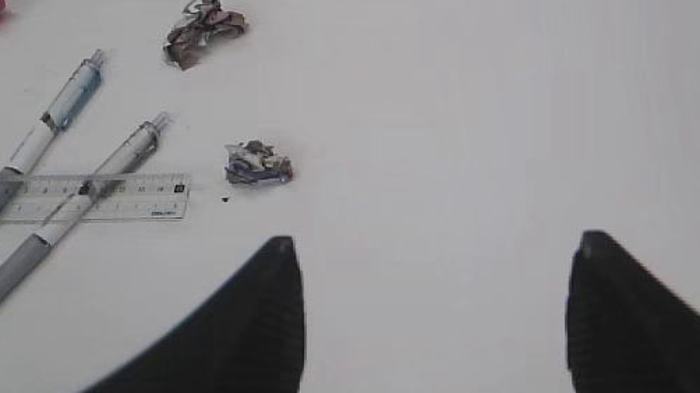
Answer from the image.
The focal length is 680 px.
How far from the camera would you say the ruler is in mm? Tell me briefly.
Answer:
About 377 millimeters from the camera.
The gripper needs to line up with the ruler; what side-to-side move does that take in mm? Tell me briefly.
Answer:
About 156 millimeters left.
